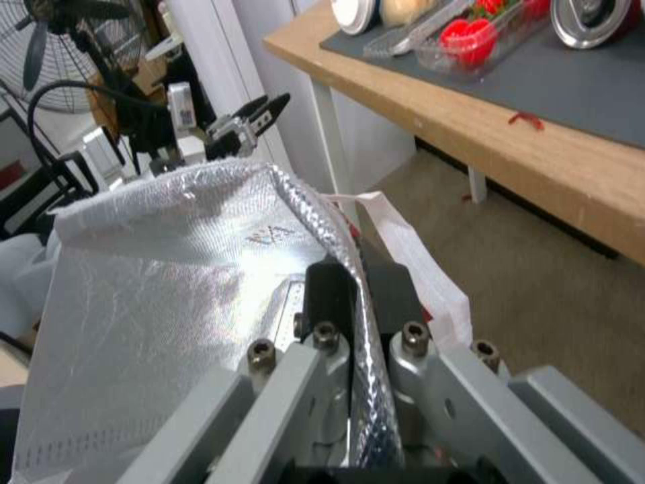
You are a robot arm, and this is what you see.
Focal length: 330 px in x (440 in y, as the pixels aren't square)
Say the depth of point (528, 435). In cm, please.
6.3 cm from the camera.

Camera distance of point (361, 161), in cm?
155.3 cm or so.

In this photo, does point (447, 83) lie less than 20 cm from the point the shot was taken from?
No.

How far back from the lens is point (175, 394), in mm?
Its depth is about 180 mm.

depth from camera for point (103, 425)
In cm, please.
That's 17.5 cm.

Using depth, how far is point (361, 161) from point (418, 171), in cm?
My estimate is 27.4 cm.

